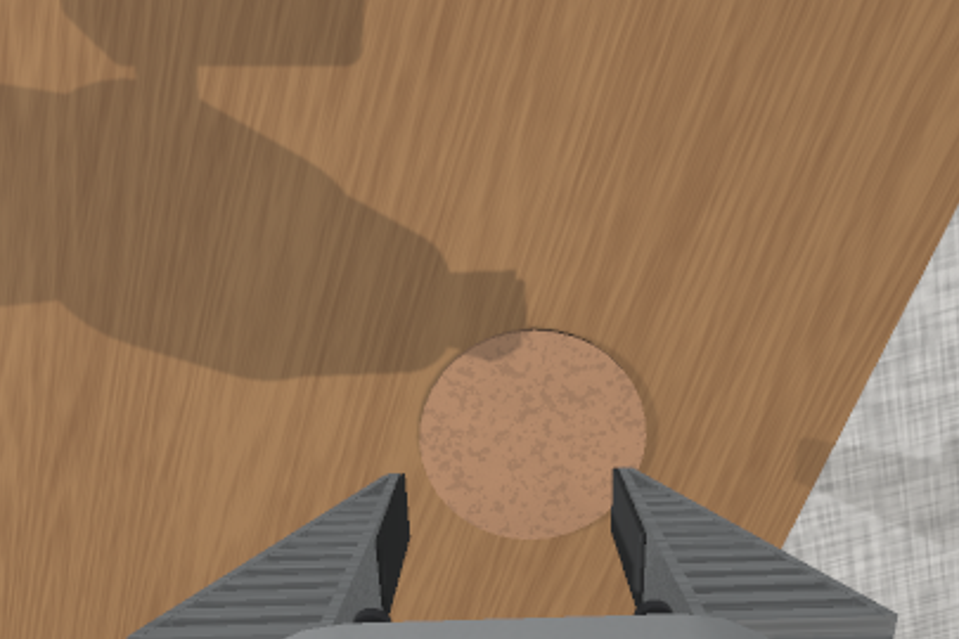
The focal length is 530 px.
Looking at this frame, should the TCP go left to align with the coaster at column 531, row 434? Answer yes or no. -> No.
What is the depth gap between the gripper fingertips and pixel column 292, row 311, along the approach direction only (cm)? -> 8.9
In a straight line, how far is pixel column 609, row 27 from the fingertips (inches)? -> 6.2
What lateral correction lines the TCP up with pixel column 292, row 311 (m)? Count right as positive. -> -0.080
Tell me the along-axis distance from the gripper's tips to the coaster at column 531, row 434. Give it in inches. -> 3.4
